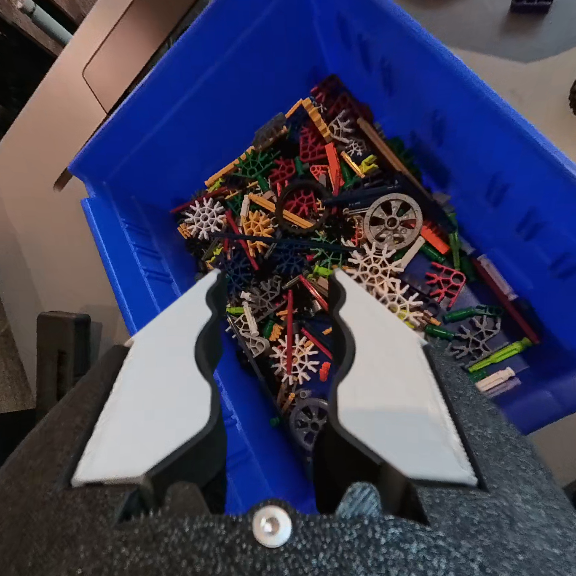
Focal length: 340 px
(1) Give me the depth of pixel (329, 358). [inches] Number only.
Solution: 9.3
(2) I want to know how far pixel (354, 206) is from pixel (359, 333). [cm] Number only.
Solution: 17.3
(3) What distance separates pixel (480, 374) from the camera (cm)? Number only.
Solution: 20.8
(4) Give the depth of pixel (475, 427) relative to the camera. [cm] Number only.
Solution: 7.0
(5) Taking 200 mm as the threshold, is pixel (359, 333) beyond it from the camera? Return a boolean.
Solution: False
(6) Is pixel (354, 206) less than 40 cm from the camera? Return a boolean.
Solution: True
